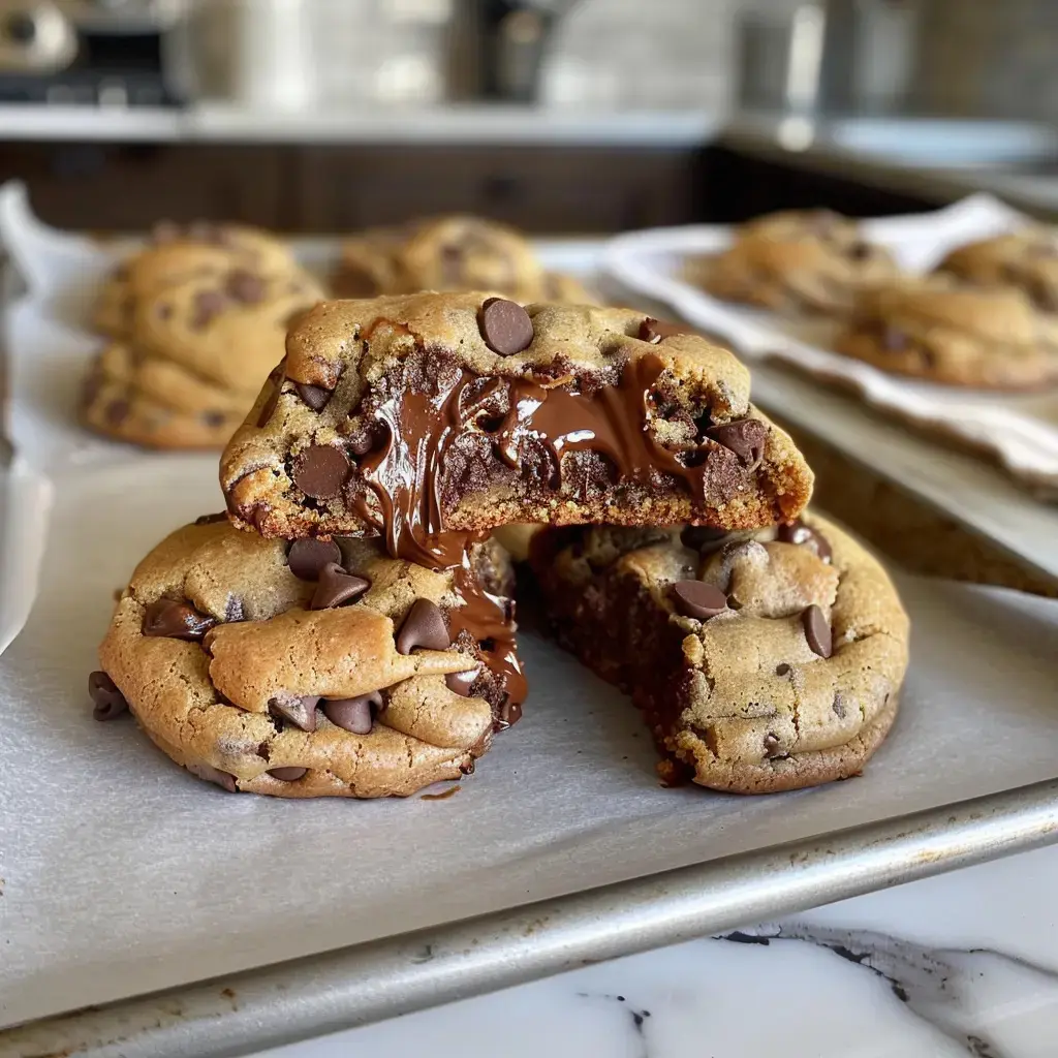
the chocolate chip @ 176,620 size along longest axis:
12 millimeters
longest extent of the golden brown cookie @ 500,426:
87 millimeters
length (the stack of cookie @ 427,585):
119 millimeters
